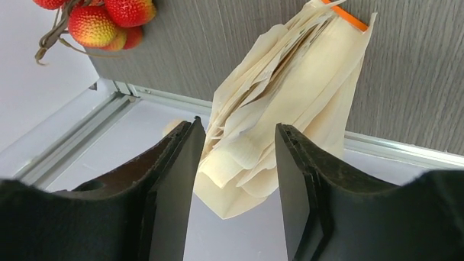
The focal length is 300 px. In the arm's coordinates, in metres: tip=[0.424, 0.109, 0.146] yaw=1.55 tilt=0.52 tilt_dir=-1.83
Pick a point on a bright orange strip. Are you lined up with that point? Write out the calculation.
Bright orange strip: pixel (338, 10)
Where the gripper would land: (253, 106)
Offset right in the image ~ 0.014 m
Offset up in the image ~ 0.010 m
Image right, in the arm's axes = (cos(yaw), sin(yaw)) = (cos(1.55), sin(1.55)) = (0.021, 1.000)
Image up, in the arm's axes = (-sin(yaw), cos(yaw)) = (-1.000, 0.021)
Move = offset right * image right + offset up * image up = 0.014 * (0.021, 1.000) + 0.010 * (-1.000, 0.021) = (-0.010, 0.014) m
Goal = tip + move = (0.424, 0.109) + (-0.010, 0.014) = (0.414, 0.123) m
Distance to move = sqrt((-0.010)**2 + 0.014**2) = 0.017 m
Lined up (within 0.02 m)? 0.017 < 0.02, so yes
